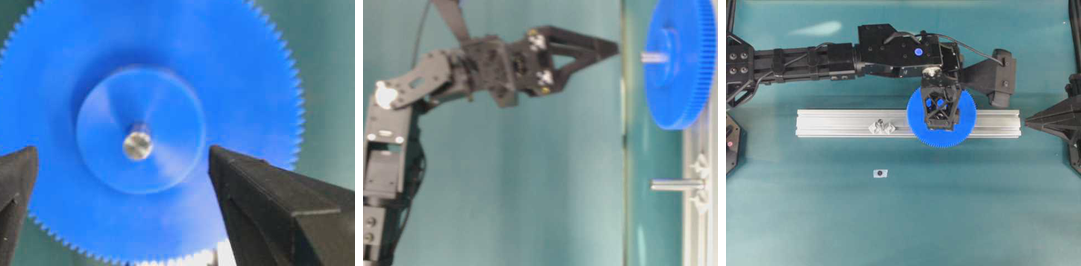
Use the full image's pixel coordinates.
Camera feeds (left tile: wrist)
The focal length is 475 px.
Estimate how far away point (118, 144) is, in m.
0.217
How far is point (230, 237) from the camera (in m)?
0.140
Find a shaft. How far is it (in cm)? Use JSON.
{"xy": [137, 143], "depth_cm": 19.9}
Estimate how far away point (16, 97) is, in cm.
22.3
